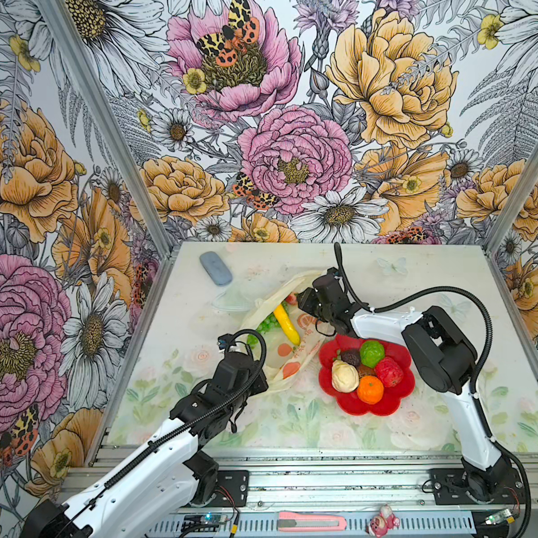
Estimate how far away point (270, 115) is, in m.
0.921
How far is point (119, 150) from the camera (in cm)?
95.3
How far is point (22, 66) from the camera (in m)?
0.660
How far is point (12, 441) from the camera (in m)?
0.639
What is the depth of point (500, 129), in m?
0.952
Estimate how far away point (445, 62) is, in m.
0.826
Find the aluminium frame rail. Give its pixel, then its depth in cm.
(349, 478), 78.8 cm
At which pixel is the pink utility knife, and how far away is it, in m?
(288, 521), 0.707 m
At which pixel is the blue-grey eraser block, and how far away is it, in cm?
(214, 267), 113.6 cm
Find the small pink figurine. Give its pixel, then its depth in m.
(379, 526), 0.689 m
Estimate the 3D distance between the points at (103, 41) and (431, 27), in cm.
75.0
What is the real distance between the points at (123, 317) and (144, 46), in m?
0.713
